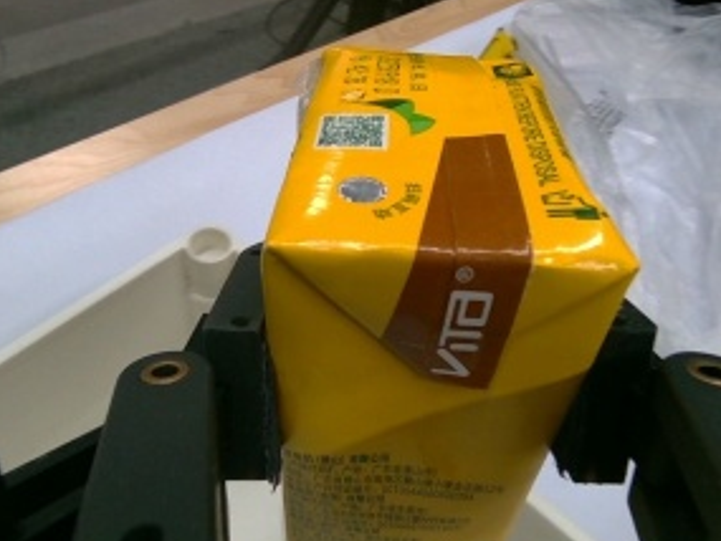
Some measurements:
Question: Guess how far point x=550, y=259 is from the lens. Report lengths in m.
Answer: Approximately 0.062m.

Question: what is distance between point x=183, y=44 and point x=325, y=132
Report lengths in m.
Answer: Approximately 1.660m.

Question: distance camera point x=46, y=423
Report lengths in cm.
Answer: Approximately 20.0cm.

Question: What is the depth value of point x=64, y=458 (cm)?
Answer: Approximately 6.8cm.

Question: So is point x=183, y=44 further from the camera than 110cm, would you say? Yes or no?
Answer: Yes.

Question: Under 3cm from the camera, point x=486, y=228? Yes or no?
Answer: No.

